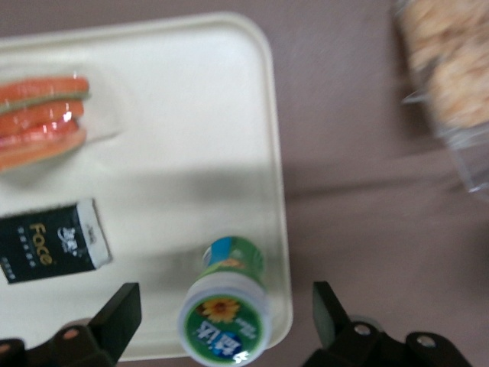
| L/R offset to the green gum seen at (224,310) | Left 0.004 metres. |
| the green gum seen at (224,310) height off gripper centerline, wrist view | Down 0.019 metres. |
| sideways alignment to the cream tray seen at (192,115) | Left 0.033 metres. |
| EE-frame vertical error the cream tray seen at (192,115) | Up 0.096 metres. |
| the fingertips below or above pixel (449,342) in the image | Above. |
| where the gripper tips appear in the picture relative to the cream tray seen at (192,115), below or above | Below. |
